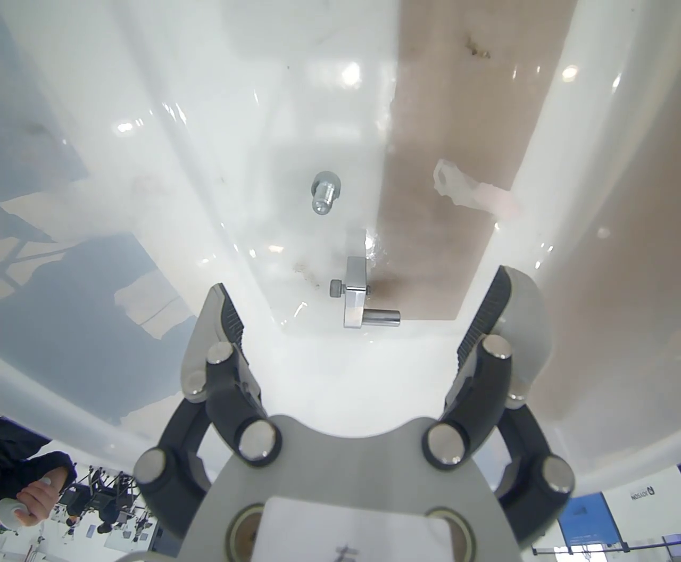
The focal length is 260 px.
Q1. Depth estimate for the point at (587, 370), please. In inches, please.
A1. 4.9 inches.

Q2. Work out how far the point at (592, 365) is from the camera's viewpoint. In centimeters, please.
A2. 12.1 centimeters.

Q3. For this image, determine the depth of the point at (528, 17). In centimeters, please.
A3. 7.5 centimeters.

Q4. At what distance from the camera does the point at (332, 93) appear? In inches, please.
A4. 3.6 inches.

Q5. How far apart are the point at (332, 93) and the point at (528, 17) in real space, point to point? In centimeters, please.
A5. 6.7 centimeters.

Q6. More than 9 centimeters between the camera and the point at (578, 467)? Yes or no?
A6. Yes.

